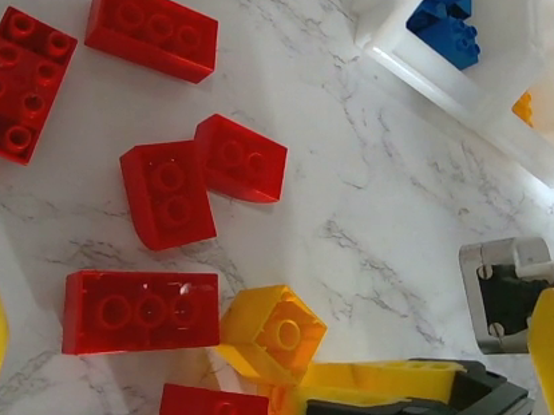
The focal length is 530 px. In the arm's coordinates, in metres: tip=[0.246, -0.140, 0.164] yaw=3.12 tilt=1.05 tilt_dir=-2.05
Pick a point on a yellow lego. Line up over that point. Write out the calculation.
Yellow lego: at (270, 332)
Spot straight below the gripper: (33, 330)
Gap right in the picture ≈ 0.090 m
Gap up in the picture ≈ 0.002 m
Picture right, in the arm's axes = (cos(yaw), sin(yaw)) = (cos(3.12), sin(3.12)) = (-1.000, 0.022)
Picture up, in the arm's axes = (-sin(yaw), cos(yaw)) = (-0.022, -1.000)
Move = gap right × picture right + gap up × picture up = 0.090 × (-1.000, 0.022) + 0.002 × (-0.022, -1.000) = (-0.090, 0.000) m
Target = tip + move = (0.246, -0.140) + (-0.090, 0.000) = (0.156, -0.140) m
Length of the move = √((-0.090)² + 0.000²) = 0.090 m
Already lined up (within 0.02 m)? 0.090 ≥ 0.02, so no
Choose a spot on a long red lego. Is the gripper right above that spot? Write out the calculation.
Long red lego: at (10, 97)
Spot straight below the gripper: (33, 330)
Gap right in the picture ≈ -0.030 m
Gap up in the picture ≈ 0.088 m
Picture right, in the arm's axes = (cos(yaw), sin(yaw)) = (cos(3.12), sin(3.12)) = (-1.000, 0.022)
Picture up, in the arm's axes = (-sin(yaw), cos(yaw)) = (-0.022, -1.000)
Move = gap right × picture right + gap up × picture up = -0.030 × (-1.000, 0.022) + 0.088 × (-0.022, -1.000) = (0.028, -0.089) m
Target = tip + move = (0.246, -0.140) + (0.028, -0.089) = (0.274, -0.229) m
Length of the move = √(0.028² + (-0.089)²) = 0.093 m
Lined up (within 0.02 m)? 0.093 ≥ 0.02, so no
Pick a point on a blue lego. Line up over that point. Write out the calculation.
Blue lego: at (448, 36)
Spot straight below the gripper: (33, 330)
Gap right in the picture ≈ 0.255 m
Gap up in the picture ≈ 0.222 m
Picture right, in the arm's axes = (cos(yaw), sin(yaw)) = (cos(3.12), sin(3.12)) = (-1.000, 0.022)
Picture up, in the arm's axes = (-sin(yaw), cos(yaw)) = (-0.022, -1.000)
Move = gap right × picture right + gap up × picture up = 0.255 × (-1.000, 0.022) + 0.222 × (-0.022, -1.000) = (-0.260, -0.216) m
Target = tip + move = (0.246, -0.140) + (-0.260, -0.216) = (-0.014, -0.356) m
Length of the move = √((-0.260)² + (-0.216)²) = 0.338 m
Already lined up (within 0.02 m)? 0.338 ≥ 0.02, so no
